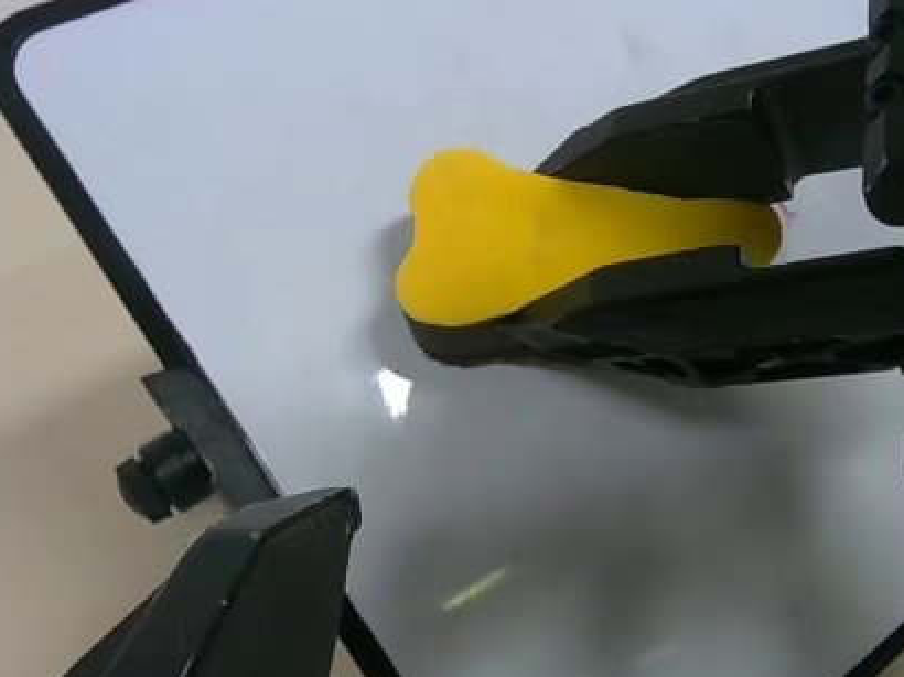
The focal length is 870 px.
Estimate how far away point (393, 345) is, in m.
0.153
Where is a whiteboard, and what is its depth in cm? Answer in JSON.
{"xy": [616, 574], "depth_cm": 15.0}
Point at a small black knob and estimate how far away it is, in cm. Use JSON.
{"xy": [166, 479], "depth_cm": 13.5}
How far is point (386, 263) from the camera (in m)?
0.157
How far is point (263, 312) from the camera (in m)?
0.145
